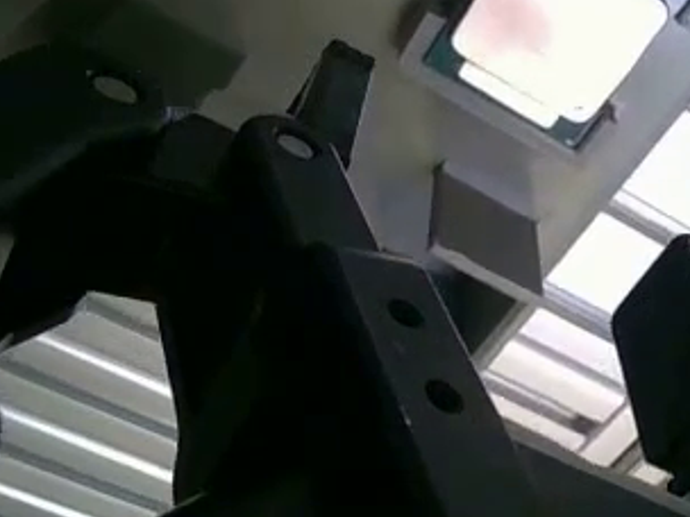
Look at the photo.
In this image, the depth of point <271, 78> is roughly 24.1 centimeters.
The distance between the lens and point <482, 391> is 8.0 centimeters.
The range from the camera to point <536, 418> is 30.9 centimeters.
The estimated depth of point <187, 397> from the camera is 9.9 centimeters.
